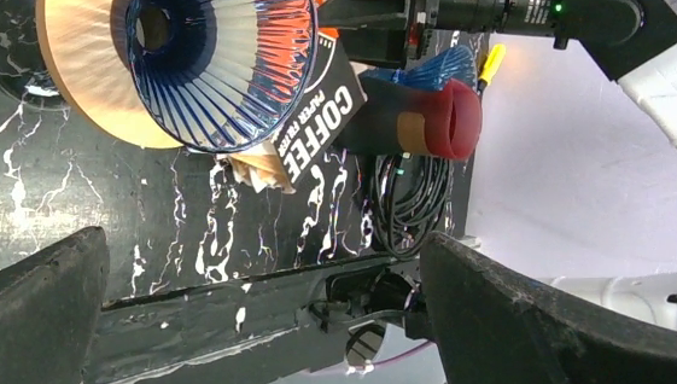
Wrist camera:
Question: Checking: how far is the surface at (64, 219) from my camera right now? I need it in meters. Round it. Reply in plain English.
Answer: Estimated at 0.36 meters.

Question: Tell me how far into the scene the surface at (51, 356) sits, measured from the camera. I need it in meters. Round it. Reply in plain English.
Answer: Around 0.10 meters.

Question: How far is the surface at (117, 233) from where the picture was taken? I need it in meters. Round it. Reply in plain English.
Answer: Looks like 0.40 meters.

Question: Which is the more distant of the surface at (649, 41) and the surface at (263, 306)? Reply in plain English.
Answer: It's the surface at (263, 306).

